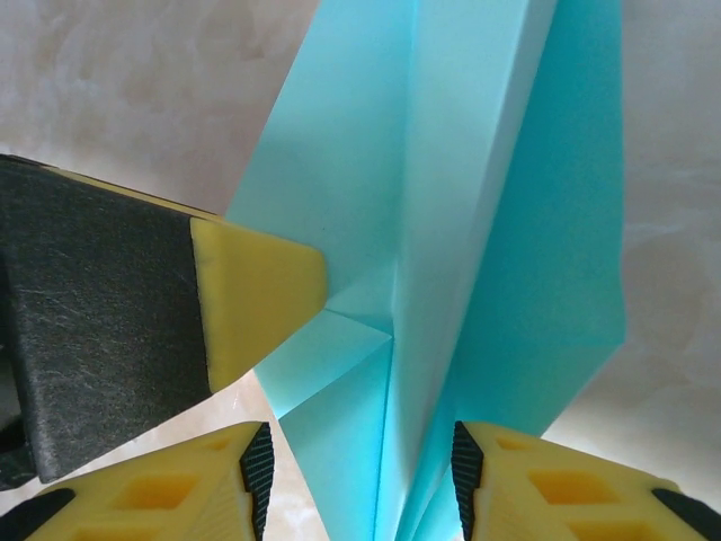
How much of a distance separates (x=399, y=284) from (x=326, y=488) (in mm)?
61

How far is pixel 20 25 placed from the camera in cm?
24.1

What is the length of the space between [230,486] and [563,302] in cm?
8.6

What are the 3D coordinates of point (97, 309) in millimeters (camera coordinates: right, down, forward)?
(-47, 6, 78)

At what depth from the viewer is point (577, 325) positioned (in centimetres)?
10.9

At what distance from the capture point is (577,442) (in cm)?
11.3

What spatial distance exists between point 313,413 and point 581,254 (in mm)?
80

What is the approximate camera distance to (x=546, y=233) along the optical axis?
0.109 metres

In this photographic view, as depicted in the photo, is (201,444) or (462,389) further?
(462,389)

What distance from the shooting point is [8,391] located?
7.9cm

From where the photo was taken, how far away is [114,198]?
0.077 m

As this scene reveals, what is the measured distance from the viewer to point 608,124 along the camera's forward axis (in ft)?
0.342

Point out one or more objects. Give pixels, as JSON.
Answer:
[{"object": "folded layers", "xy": [451, 225]}]

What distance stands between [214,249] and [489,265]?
6.6cm

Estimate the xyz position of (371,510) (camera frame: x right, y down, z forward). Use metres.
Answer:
(0.003, 0.065, 0.122)

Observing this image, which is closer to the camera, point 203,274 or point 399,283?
point 203,274

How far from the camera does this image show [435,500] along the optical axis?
0.379 feet

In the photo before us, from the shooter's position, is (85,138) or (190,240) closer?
(190,240)
